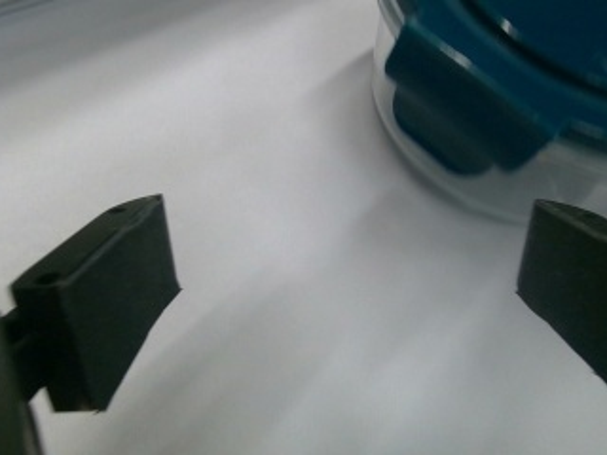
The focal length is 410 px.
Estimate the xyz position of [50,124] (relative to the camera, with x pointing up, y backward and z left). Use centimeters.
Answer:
(3.9, -15.9, 9.6)

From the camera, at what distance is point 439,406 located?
128mm

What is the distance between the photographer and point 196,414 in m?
0.12

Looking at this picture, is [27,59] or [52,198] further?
[27,59]

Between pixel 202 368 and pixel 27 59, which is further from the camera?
pixel 27 59

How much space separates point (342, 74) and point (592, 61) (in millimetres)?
109

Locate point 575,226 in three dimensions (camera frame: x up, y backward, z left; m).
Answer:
(0.000, -0.081, -0.055)

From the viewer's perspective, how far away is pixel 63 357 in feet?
0.22

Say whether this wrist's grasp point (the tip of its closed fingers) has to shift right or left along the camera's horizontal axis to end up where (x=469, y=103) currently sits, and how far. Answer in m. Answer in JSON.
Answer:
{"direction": "right", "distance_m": 0.030}

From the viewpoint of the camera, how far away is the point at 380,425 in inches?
4.85

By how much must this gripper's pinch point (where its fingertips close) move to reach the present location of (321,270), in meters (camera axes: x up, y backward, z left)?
(-0.013, -0.034, 0.008)

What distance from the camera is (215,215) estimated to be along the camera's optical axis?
0.15 m

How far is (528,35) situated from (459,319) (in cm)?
9.3

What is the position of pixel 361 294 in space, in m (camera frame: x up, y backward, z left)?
(-0.024, -0.143, -0.020)

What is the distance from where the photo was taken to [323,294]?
141 mm

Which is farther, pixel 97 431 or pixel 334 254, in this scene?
pixel 334 254

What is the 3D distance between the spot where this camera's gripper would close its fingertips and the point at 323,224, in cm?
4.4

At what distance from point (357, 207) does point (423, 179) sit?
35 millimetres

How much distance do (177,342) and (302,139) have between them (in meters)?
0.09

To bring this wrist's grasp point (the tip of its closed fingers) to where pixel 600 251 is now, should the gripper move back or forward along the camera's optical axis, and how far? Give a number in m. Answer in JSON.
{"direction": "back", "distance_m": 0.036}

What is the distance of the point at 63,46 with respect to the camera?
0.588 ft

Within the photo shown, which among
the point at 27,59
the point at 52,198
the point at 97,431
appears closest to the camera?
the point at 97,431

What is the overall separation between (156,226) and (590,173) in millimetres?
111

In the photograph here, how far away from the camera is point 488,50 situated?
0.11 metres

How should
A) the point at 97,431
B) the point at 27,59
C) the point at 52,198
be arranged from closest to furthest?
the point at 97,431
the point at 52,198
the point at 27,59

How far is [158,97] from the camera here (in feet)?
0.57

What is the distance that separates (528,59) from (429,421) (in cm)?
11.0
